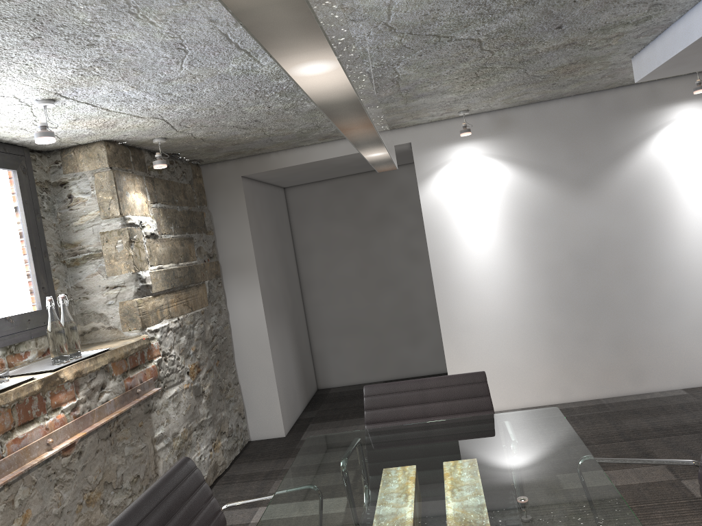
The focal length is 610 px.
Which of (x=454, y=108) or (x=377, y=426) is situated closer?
(x=377, y=426)

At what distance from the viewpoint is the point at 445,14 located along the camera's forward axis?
7.13ft

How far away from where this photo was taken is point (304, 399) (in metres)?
5.40

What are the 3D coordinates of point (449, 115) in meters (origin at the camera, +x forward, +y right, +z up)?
(4.22, 0.68, 1.03)

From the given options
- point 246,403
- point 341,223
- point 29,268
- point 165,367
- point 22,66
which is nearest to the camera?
point 22,66

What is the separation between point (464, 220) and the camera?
4387mm

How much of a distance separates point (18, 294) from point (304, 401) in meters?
2.93

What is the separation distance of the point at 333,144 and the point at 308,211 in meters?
1.51

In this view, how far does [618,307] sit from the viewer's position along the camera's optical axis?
4.28m

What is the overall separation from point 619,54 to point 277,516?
9.50ft

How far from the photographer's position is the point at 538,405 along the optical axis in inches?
173

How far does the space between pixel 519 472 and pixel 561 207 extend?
300cm

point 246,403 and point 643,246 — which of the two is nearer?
point 643,246

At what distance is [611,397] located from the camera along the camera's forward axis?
170 inches

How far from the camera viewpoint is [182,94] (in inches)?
104

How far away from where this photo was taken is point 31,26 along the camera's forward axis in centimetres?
173

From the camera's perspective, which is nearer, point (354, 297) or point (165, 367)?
point (165, 367)

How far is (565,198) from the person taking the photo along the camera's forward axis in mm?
4289

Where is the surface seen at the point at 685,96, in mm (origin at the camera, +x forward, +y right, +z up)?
(4151, 2282, 1135)

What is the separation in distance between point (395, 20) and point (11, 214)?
2102mm

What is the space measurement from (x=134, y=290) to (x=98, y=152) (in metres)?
0.76

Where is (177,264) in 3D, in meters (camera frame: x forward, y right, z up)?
(3.90, -1.11, -0.01)

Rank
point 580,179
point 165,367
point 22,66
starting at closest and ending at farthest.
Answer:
point 22,66 < point 165,367 < point 580,179
